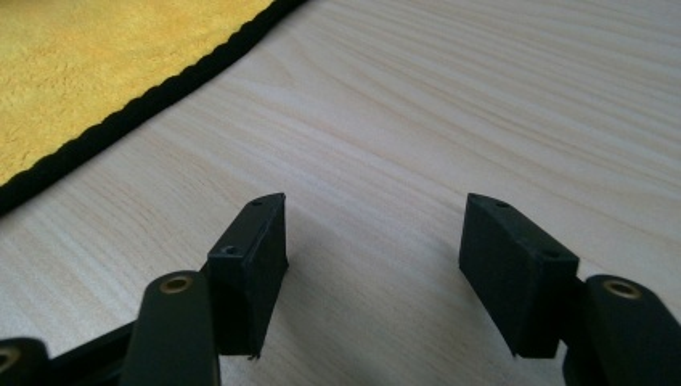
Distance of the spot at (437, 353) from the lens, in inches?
3.7
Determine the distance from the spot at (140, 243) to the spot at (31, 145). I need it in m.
0.068
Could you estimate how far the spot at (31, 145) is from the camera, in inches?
5.2
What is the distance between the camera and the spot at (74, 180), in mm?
125
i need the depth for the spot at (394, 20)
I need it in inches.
6.9
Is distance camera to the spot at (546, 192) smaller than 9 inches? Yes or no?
Yes.
